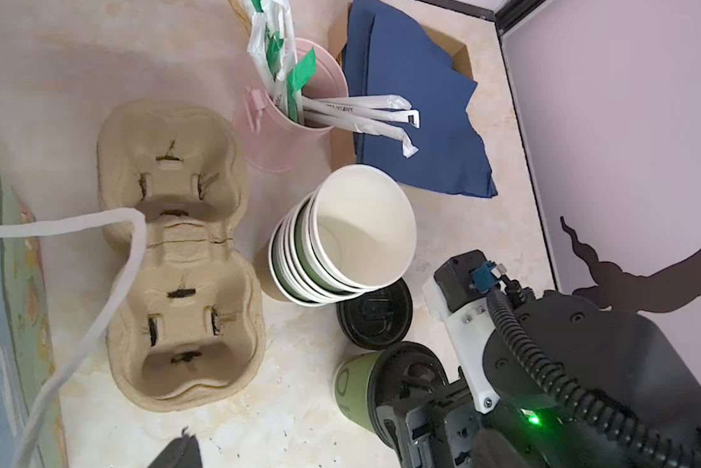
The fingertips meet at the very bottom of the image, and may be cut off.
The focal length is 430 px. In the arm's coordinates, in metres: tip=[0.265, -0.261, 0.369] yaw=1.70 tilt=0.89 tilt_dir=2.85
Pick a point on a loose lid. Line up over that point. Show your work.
Loose lid: pixel (375, 314)
Spot straight below the gripper: (178, 403)
Gap right in the picture ≈ 0.230 m
Gap up in the picture ≈ 0.081 m
Picture right, in the arm's axes = (cos(yaw), sin(yaw)) = (cos(1.70), sin(1.70)) = (-0.129, 0.992)
Picture up, in the arm's axes = (-sin(yaw), cos(yaw)) = (-0.992, -0.129)
Move = gap right × picture right + gap up × picture up = 0.230 × (-0.129, 0.992) + 0.081 × (-0.992, -0.129) = (-0.110, 0.218) m
New position = tip + move = (0.265, -0.261) + (-0.110, 0.218) = (0.155, -0.043) m
Distance to move = √((-0.110)² + 0.218²) = 0.244 m
Lined up before moving (within 0.02 m)? 0.244 ≥ 0.02, so no
